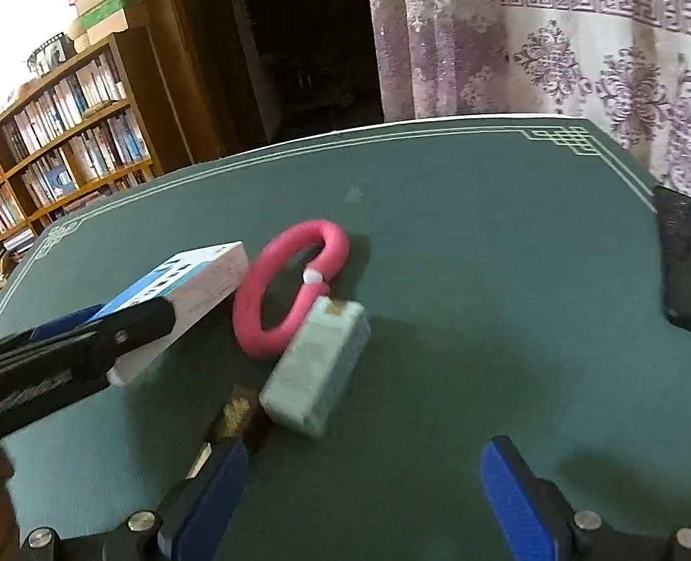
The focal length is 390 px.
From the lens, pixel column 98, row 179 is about 130.9 centimetres away.
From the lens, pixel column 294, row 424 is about 15.5 centimetres away.
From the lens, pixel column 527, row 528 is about 6.6 centimetres away.
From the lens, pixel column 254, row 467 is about 15.6 centimetres away.
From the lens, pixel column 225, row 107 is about 157.4 centimetres away.
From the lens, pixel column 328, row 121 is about 273.6 centimetres away.
